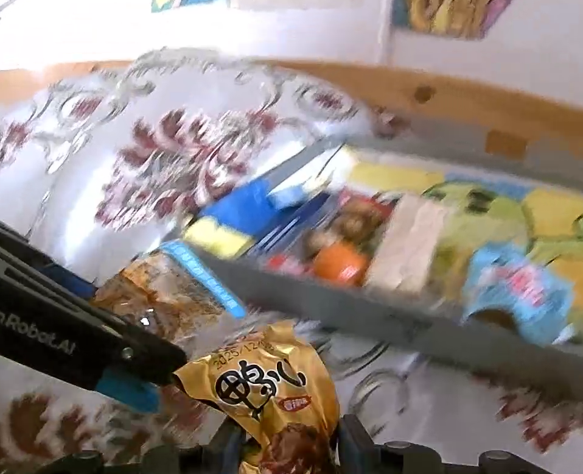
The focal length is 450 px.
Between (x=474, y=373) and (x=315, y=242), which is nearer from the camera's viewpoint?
(x=474, y=373)

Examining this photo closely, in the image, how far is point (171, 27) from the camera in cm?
83.4

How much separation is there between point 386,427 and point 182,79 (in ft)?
1.403

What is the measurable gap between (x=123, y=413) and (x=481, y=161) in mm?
371

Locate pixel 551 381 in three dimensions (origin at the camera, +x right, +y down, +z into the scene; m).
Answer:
(0.131, 0.067, 0.193)

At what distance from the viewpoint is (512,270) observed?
22.5 cm

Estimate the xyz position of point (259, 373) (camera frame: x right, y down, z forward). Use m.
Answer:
(-0.010, 0.044, 0.141)

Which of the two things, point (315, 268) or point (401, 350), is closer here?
point (401, 350)

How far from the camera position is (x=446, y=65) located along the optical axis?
54.8 cm

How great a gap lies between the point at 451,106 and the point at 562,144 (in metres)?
0.135

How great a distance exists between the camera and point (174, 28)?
2.724 ft

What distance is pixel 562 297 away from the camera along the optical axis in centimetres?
22.1

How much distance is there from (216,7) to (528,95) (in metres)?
0.564

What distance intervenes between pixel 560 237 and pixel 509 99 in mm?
196

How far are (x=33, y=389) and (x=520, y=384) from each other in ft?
0.917

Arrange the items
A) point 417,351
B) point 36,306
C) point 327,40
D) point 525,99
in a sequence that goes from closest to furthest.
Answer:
point 36,306 < point 417,351 < point 525,99 < point 327,40

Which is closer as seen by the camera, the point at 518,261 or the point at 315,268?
the point at 518,261

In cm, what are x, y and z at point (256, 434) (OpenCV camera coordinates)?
(-1.0, 5.8, 12.5)

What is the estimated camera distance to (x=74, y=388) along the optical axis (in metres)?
0.240

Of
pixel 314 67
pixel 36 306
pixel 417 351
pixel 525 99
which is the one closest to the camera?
pixel 36 306

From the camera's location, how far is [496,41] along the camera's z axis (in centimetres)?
49.8

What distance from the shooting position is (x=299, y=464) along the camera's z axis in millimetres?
120

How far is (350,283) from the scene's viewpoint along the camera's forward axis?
0.260 m
